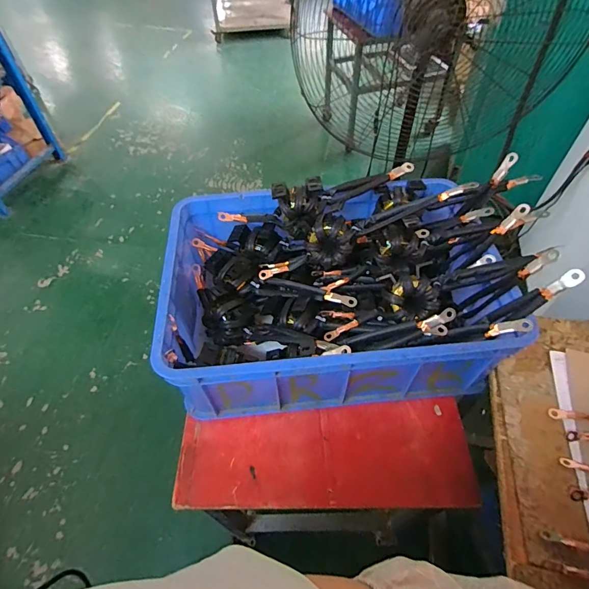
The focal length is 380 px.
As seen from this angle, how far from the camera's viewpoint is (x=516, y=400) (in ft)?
2.168

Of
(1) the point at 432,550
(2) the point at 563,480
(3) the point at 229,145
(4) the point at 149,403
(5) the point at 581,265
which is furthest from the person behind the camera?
(3) the point at 229,145

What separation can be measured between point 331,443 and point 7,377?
4.831 feet

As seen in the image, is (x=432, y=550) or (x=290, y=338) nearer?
(x=290, y=338)

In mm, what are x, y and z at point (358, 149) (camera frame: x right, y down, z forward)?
(398, -904, 2348)

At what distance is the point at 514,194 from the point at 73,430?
2068 millimetres

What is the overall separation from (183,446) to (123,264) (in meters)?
1.401

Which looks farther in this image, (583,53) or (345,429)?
(583,53)

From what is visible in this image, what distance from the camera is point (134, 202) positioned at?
6.947 feet

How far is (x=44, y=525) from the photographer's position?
119.1cm

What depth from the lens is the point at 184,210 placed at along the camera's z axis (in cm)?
78.1

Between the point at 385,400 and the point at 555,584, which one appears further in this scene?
the point at 385,400

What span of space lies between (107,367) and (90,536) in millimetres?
591

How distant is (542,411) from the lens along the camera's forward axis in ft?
2.108

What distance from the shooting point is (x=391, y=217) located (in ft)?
2.298

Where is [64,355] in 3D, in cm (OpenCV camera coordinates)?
(-94.6, 25.3, 155.6)

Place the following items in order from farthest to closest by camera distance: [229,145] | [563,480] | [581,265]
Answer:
[229,145] > [581,265] > [563,480]

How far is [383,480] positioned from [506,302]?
14.37 inches

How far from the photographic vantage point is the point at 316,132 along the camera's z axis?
99.12 inches

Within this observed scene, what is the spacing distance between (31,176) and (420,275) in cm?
244.4

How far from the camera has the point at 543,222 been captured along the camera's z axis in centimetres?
143.8

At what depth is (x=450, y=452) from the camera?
0.657 m

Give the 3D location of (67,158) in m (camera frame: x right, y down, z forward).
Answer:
(-1.423, -0.851, 2.368)
